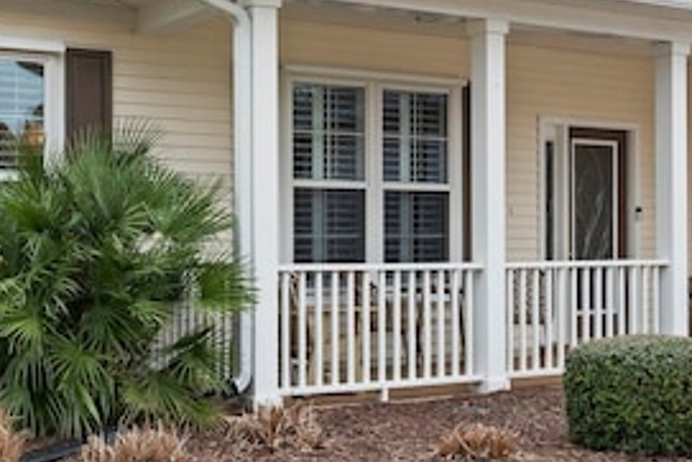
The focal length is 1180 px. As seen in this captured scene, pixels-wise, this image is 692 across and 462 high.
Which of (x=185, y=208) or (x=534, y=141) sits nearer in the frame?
(x=185, y=208)

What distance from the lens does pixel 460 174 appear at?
1019 centimetres

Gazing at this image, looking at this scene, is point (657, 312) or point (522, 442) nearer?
point (522, 442)

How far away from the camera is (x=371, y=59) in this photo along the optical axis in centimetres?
958

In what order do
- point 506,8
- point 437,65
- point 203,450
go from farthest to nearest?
1. point 437,65
2. point 506,8
3. point 203,450

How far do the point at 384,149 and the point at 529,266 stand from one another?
71.7 inches

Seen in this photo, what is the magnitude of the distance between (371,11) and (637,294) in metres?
3.15

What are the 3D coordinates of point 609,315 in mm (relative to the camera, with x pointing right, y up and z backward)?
(1985, -628, -9282)

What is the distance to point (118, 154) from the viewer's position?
7.25 meters

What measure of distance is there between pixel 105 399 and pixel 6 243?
1057 millimetres

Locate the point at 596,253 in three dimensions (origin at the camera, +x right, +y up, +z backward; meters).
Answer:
(2.37, -0.20, -11.58)

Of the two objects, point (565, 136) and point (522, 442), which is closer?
point (522, 442)

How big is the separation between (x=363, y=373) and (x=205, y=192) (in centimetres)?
163

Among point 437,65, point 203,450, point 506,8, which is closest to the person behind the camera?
point 203,450

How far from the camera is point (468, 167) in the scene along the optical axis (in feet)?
33.6

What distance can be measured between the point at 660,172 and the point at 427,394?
256cm

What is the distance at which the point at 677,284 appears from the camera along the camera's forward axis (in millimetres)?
9373

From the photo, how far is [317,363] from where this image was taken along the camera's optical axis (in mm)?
7653

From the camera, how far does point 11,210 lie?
6615mm

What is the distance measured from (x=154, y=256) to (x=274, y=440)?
1.23m

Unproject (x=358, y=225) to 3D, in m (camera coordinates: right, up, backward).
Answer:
(0.10, 0.05, -9.67)

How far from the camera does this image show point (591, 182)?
11.5m

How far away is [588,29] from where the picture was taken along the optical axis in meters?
8.74
